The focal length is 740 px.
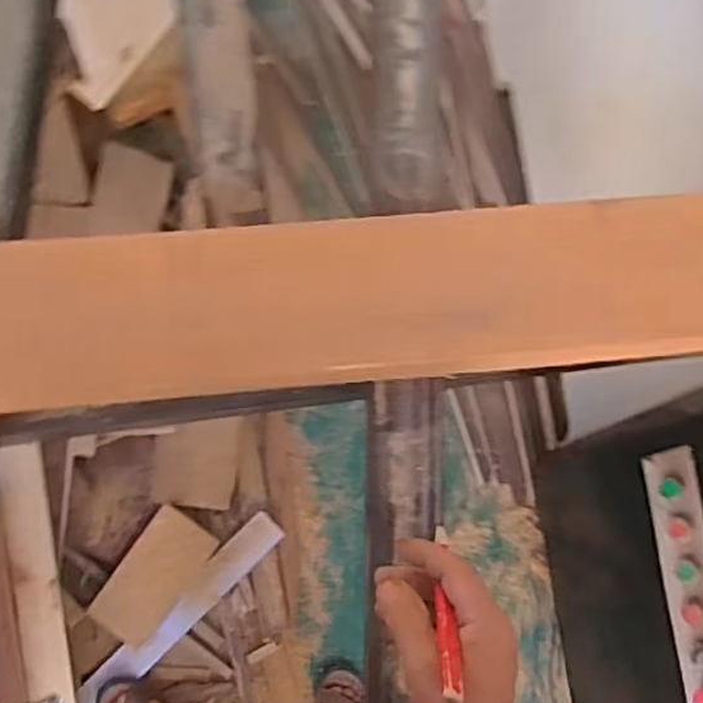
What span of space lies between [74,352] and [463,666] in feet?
1.164

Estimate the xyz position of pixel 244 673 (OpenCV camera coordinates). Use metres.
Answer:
(-0.201, 0.605, 1.275)

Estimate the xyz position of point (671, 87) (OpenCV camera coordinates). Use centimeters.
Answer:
(42.2, -32.9, 113.8)

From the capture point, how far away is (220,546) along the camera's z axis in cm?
129.9

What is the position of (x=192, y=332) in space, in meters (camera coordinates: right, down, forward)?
(-0.127, -0.008, 0.588)

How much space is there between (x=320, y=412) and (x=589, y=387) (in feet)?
1.592

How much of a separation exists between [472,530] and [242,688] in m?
0.538

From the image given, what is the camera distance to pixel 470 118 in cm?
164.0

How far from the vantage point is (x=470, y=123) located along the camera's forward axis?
1.639 metres

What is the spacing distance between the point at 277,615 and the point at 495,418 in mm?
561

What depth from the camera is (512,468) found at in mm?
1437

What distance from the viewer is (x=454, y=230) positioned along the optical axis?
61.1cm

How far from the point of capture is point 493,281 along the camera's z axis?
0.619m

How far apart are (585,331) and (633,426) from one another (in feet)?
2.038

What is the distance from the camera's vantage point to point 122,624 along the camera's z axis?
3.981 ft

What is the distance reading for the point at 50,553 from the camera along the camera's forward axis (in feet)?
3.786

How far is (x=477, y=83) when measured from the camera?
1652mm
